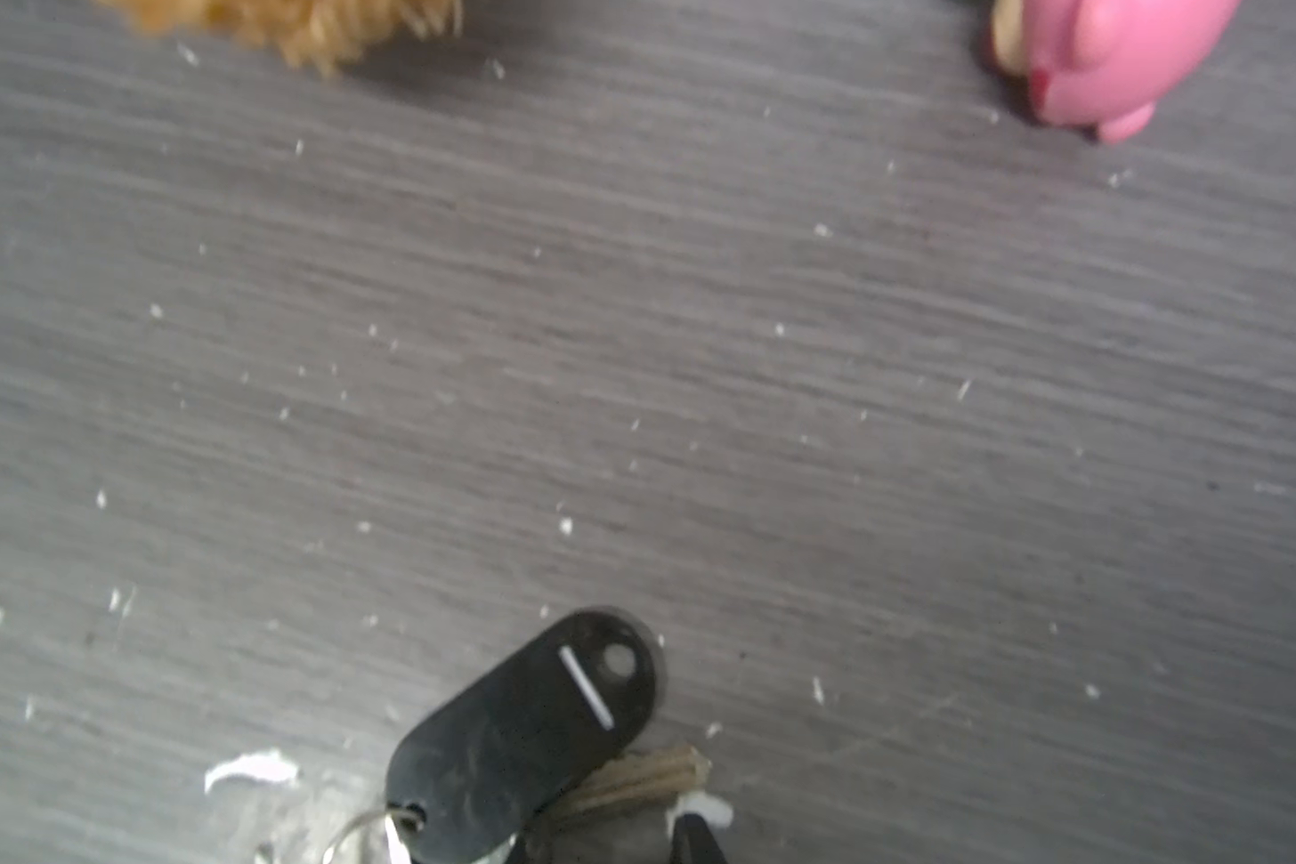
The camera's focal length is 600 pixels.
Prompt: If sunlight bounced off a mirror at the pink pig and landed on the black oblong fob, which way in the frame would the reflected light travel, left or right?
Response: left

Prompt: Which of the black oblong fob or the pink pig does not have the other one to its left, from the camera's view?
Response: the black oblong fob

